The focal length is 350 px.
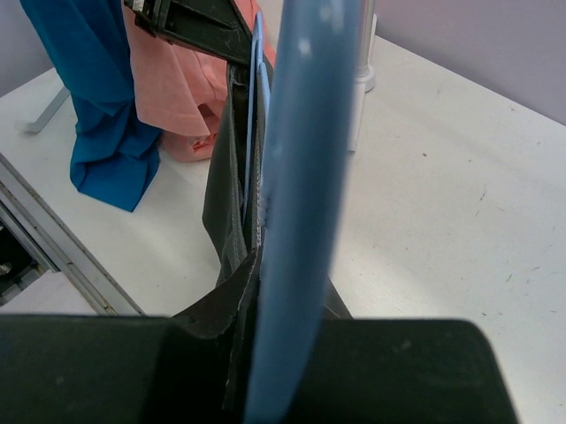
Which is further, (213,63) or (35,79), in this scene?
(35,79)

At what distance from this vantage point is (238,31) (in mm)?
271

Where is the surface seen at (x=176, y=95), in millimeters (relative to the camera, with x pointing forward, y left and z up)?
(398, 123, 140)

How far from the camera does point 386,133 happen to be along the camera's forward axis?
60.7 centimetres

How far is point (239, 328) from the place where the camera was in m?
0.070

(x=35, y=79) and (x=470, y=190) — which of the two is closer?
(x=470, y=190)

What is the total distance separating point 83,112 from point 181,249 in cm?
24.9

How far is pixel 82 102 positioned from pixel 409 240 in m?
0.510

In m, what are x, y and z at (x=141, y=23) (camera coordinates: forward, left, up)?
(0.254, 0.106, 0.144)

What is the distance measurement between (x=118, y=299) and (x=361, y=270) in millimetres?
343

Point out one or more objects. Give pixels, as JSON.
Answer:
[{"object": "wire", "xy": [302, 177]}, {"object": "pinched cloth", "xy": [228, 202]}]

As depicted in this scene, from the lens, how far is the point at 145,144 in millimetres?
565

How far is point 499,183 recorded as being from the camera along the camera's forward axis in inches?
21.67

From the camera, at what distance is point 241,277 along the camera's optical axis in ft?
0.351

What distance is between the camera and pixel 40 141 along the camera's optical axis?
622 mm

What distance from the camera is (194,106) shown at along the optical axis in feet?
1.368

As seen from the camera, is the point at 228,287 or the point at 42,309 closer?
the point at 228,287

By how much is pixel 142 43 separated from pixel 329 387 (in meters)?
0.410
